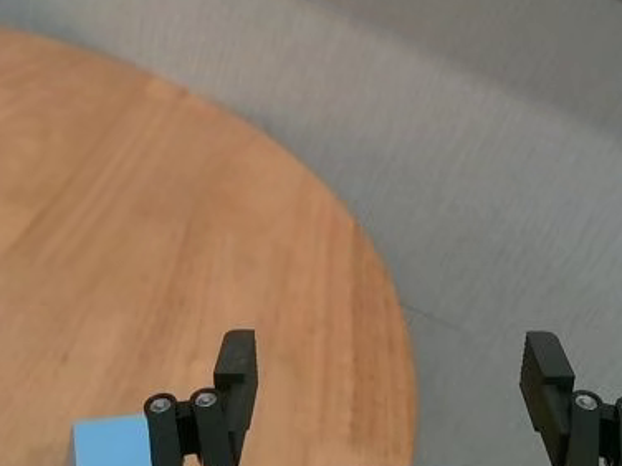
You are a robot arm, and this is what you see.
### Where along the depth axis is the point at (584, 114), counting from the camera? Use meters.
about 0.494 meters

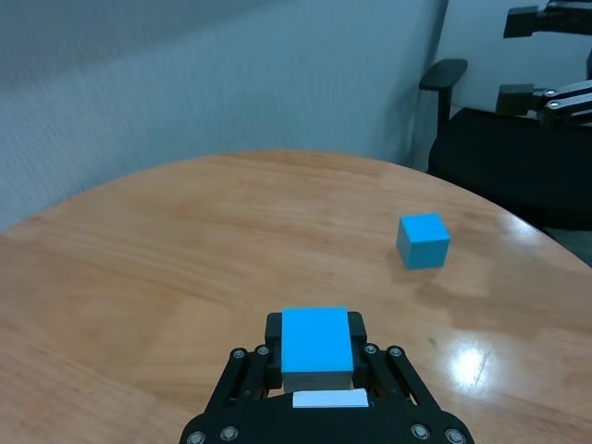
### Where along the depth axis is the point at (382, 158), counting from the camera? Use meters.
about 1.152 meters

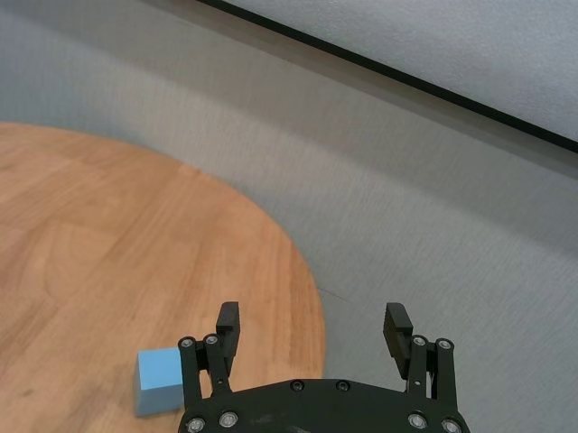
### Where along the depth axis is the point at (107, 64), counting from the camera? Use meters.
about 0.566 meters

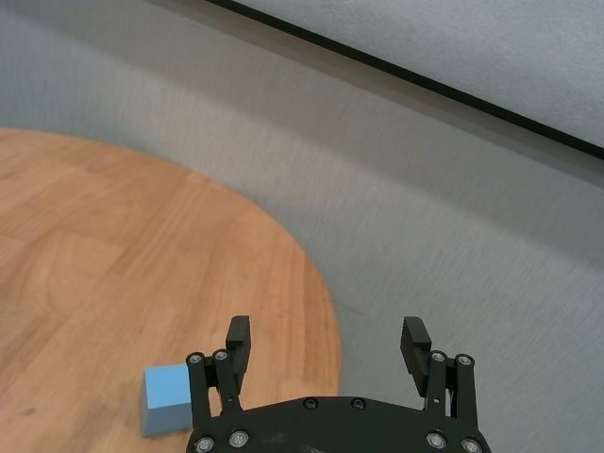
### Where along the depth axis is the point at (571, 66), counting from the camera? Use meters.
about 0.397 meters

